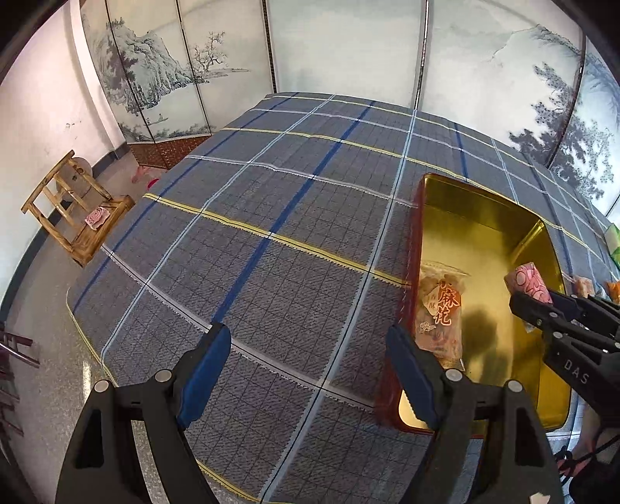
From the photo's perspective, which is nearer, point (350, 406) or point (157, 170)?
point (350, 406)

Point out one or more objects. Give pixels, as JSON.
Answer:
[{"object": "wooden stool", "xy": [74, 209]}]

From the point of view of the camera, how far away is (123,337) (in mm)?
181

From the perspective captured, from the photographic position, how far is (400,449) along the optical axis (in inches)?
4.93

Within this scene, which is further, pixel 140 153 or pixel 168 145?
pixel 140 153

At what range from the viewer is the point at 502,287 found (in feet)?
0.626

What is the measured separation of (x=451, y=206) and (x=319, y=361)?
0.221 meters

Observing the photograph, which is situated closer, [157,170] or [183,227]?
[183,227]

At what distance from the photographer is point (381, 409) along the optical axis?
146 millimetres

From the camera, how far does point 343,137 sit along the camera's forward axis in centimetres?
35.7

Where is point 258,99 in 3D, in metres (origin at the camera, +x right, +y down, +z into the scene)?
(-0.199, -0.650, 0.766)

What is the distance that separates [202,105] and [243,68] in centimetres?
39.0

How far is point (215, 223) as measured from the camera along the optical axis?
25.6cm

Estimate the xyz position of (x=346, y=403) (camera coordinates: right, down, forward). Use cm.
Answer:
(2.8, 10.1, 15.0)

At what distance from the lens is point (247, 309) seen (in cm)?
19.7

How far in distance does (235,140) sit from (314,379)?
397 mm

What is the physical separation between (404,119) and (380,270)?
0.391 m

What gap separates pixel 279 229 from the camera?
0.804 feet
